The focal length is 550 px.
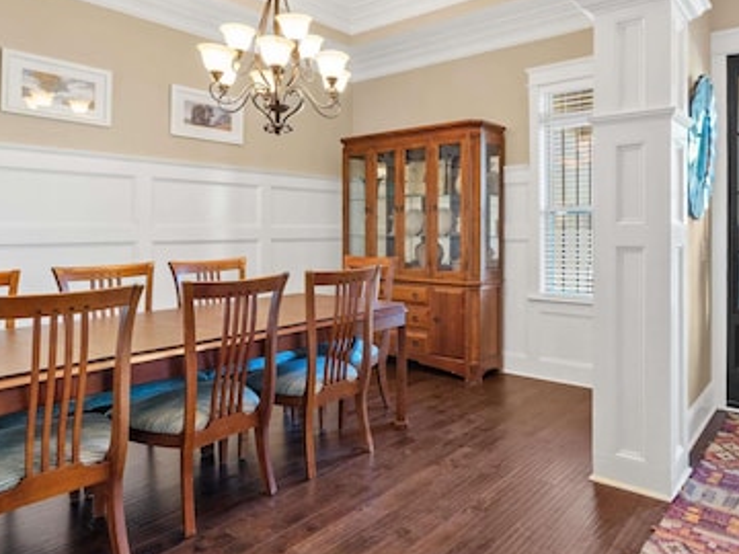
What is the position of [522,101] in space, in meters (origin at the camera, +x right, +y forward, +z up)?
(1.23, 4.16, 1.40)

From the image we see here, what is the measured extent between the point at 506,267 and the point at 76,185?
10.2 ft

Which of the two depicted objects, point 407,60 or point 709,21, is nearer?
point 709,21

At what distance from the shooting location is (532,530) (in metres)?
2.18

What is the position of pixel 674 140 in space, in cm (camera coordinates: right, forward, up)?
(134, 220, 60)

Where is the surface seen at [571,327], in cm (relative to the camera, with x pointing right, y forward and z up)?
(154, 403, -38)

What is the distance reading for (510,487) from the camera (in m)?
2.53

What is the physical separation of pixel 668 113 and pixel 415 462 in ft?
6.68

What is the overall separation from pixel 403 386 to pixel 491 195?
1.80 metres

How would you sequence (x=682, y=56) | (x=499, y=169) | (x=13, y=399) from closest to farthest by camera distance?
(x=13, y=399) < (x=682, y=56) < (x=499, y=169)

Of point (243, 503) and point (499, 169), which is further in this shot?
point (499, 169)

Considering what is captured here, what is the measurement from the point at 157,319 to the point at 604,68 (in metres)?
2.50

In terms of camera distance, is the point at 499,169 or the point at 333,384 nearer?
the point at 333,384

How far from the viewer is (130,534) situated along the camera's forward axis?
7.80 feet

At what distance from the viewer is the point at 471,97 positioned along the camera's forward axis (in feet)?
14.7

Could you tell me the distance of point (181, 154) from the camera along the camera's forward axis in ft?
14.2

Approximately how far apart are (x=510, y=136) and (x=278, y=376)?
264cm

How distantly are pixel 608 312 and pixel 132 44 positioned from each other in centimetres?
367

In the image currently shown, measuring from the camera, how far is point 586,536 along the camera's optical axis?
83.5 inches

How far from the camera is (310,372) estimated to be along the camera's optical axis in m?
2.74

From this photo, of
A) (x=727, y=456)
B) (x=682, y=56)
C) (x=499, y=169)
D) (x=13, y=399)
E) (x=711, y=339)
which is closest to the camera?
(x=13, y=399)

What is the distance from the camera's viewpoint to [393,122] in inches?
200

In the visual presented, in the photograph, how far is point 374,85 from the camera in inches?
205
